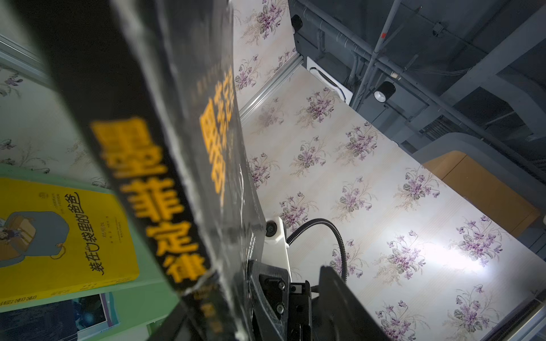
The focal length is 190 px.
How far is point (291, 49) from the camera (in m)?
0.772
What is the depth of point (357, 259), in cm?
66.0
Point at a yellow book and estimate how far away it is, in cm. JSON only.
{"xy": [67, 249], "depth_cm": 23.8}
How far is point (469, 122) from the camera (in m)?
1.840
